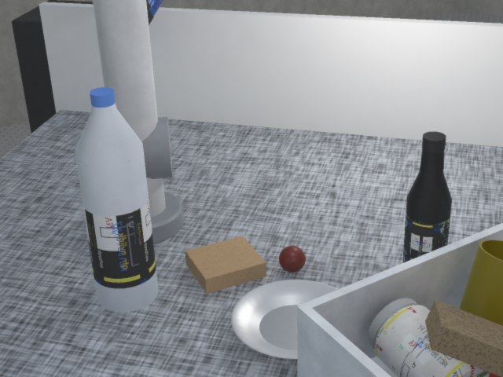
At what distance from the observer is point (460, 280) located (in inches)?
41.65

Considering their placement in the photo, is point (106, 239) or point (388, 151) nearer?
point (106, 239)

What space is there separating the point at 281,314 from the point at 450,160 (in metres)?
0.566

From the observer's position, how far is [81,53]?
67.30 inches

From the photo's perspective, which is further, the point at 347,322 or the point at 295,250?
the point at 295,250

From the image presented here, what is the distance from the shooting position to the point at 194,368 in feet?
3.350

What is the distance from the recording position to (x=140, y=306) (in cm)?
113.4

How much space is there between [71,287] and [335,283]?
384 mm

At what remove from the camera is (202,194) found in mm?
1425

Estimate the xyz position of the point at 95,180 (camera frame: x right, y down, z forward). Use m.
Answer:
(-0.199, -0.011, 1.034)

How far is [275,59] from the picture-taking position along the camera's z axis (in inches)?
62.83

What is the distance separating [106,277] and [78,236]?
22.8 centimetres

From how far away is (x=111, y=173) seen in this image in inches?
40.48

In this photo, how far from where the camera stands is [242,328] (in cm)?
106.4

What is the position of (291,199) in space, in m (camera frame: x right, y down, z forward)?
(0.070, 0.020, 1.397)

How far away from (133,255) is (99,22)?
33.1 cm

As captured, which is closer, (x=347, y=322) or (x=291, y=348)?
(x=347, y=322)
